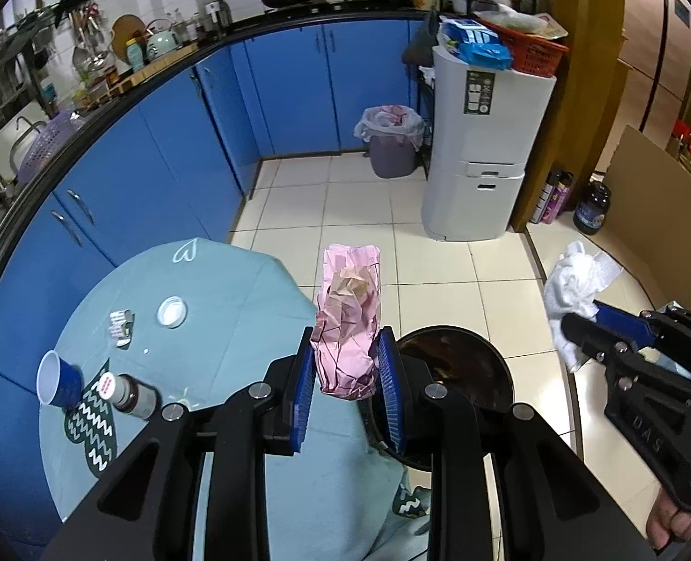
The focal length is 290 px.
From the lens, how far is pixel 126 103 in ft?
1.621

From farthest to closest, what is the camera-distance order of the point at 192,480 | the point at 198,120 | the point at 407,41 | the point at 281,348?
the point at 407,41 → the point at 198,120 → the point at 281,348 → the point at 192,480

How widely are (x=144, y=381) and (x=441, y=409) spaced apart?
13.78 inches

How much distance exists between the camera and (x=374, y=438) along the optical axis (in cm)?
34.8

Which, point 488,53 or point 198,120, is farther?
point 198,120

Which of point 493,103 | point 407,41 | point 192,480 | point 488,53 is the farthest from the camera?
point 407,41

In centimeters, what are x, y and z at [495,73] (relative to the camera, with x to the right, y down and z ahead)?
(38.1, -52.1, 51.6)

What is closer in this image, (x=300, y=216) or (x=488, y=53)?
(x=488, y=53)

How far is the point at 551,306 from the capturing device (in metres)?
0.140

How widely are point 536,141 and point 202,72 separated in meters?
1.259

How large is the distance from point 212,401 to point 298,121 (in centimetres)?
143.6

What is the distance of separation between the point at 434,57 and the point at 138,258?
875 millimetres

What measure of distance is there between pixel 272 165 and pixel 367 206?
0.671 m

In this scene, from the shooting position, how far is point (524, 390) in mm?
748

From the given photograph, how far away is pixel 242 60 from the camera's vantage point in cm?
101.1

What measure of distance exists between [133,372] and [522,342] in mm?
1035

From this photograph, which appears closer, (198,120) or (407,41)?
(198,120)

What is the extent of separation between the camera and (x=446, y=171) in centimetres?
86.5

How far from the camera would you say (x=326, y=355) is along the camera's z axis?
10.4cm

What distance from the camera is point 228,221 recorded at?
119.7cm

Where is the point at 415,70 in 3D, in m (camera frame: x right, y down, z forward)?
(0.328, -0.979, 1.064)

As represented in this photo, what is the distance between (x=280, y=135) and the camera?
1403mm

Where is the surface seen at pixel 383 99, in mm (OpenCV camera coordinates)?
(186, -881, 1205)
